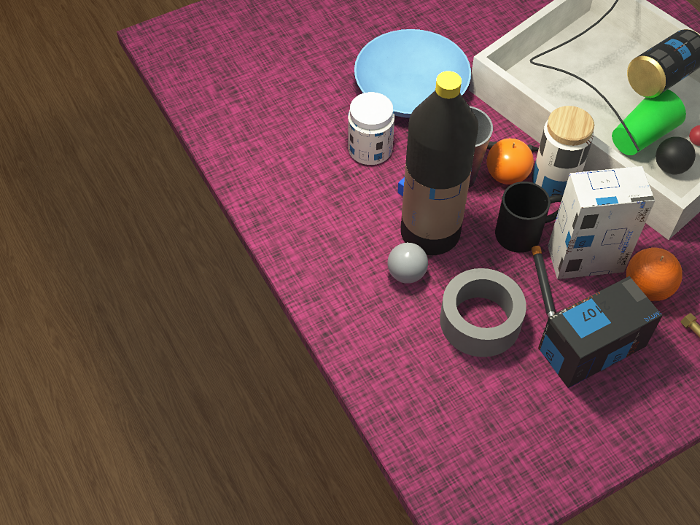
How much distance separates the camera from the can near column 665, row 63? ~1.43 metres
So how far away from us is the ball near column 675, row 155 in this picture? ~1.43 metres
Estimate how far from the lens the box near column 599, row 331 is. ~1.23 metres
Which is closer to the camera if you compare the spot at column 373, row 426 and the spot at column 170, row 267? the spot at column 373, row 426
